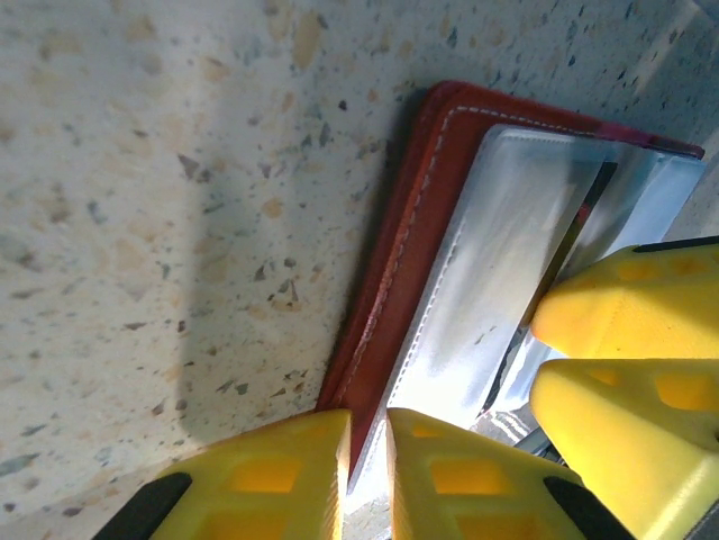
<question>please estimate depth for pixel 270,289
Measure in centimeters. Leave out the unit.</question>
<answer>6.3</answer>
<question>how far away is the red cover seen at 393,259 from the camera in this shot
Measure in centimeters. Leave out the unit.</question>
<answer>7.3</answer>
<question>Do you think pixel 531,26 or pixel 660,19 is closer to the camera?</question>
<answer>pixel 531,26</answer>
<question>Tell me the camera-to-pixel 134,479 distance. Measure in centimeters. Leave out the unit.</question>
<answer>6.5</answer>
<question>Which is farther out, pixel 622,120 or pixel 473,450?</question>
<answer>pixel 622,120</answer>
